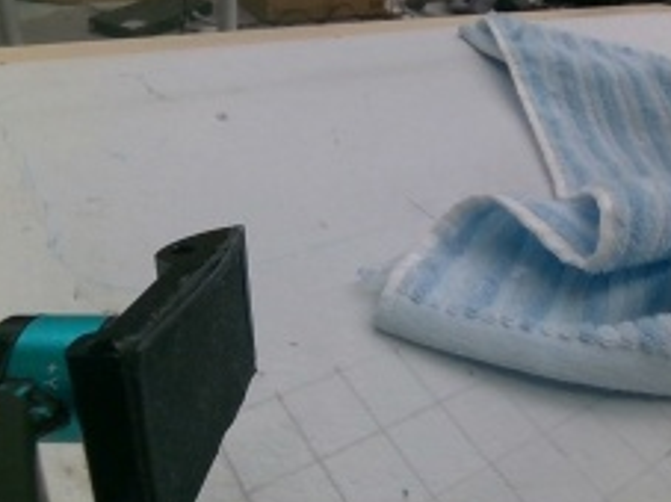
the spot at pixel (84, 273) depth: 224 millimetres.
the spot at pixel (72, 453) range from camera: 168 millimetres.
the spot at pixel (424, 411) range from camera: 183 millimetres.
